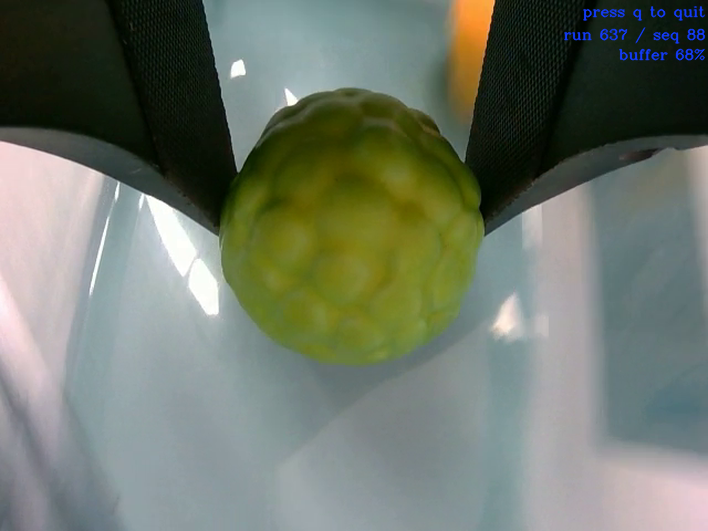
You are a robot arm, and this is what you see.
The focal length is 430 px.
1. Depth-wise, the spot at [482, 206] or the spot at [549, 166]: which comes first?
The spot at [549, 166]
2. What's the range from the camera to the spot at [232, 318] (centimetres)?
About 17.5 cm
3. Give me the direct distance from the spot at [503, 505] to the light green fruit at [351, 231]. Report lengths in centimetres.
About 14.6 cm
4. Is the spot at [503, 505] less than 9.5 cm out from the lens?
No
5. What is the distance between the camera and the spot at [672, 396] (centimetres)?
About 19.7 cm
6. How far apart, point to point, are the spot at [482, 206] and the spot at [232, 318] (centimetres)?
About 10.5 cm
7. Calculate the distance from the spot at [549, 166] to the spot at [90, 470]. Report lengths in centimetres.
About 18.3 cm
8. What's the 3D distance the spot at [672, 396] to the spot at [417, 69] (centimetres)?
About 19.4 cm
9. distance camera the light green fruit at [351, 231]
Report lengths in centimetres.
About 9.5 cm
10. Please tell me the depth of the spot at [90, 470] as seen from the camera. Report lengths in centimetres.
About 15.8 cm
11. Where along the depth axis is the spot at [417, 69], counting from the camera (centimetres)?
About 20.8 cm
